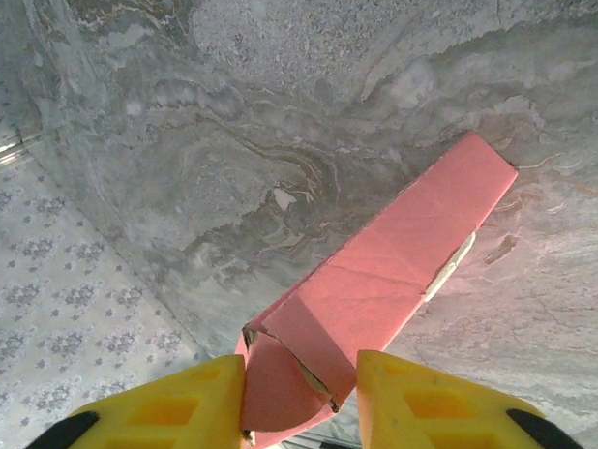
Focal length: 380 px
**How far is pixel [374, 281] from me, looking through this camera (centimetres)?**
I'd say 11.2 centimetres.

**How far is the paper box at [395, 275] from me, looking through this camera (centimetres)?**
Maybe 11.5 centimetres.

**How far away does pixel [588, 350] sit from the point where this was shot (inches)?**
7.4 inches.

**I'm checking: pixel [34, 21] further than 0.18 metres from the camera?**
yep

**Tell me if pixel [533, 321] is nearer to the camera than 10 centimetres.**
nope

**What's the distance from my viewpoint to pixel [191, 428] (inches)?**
Its depth is about 2.4 inches.

